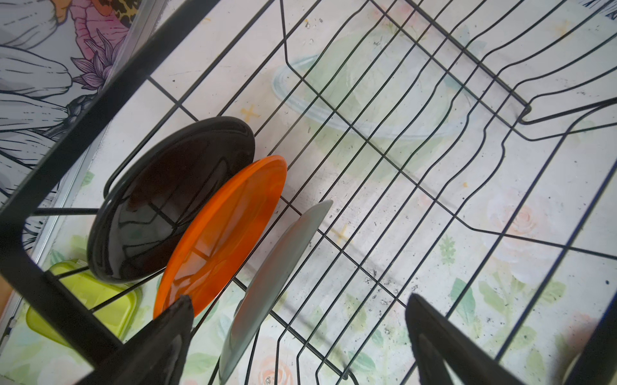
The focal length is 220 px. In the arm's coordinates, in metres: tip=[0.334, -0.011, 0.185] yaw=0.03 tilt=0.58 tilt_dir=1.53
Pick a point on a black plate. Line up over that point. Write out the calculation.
Black plate: pixel (127, 222)
Going straight down, the gripper lands at: (291, 248)
Offset right in the picture ~ -0.107 m
Offset up in the picture ~ 0.035 m
Picture right, in the arm's axes = (cos(yaw), sin(yaw)) = (cos(0.03), sin(0.03)) = (1.000, 0.030)
Picture up, in the arm's axes = (-sin(yaw), cos(yaw)) = (-0.030, 1.000)
Move = offset right * picture right + offset up * picture up = -0.107 * (1.000, 0.030) + 0.035 * (-0.030, 1.000) = (-0.108, 0.032) m
Goal = tip + move = (0.334, -0.011) + (-0.108, 0.032) = (0.226, 0.021) m
Length of the move = sqrt((-0.108)**2 + 0.032**2) = 0.113 m
Lined up already (within 0.02 m)? 0.113 >= 0.02, so no
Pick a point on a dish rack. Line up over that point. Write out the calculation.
Dish rack: pixel (517, 103)
Going straight down, the gripper lands at: (291, 248)
Offset right in the picture ~ 0.302 m
Offset up in the picture ~ 0.174 m
Picture right, in the arm's axes = (cos(yaw), sin(yaw)) = (cos(0.03), sin(0.03)) = (1.000, 0.030)
Picture up, in the arm's axes = (-sin(yaw), cos(yaw)) = (-0.030, 1.000)
Move = offset right * picture right + offset up * picture up = 0.302 * (1.000, 0.030) + 0.174 * (-0.030, 1.000) = (0.297, 0.183) m
Goal = tip + move = (0.334, -0.011) + (0.297, 0.183) = (0.631, 0.172) m
Length of the move = sqrt(0.297**2 + 0.183**2) = 0.349 m
Lined up already (within 0.02 m)? 0.349 >= 0.02, so no
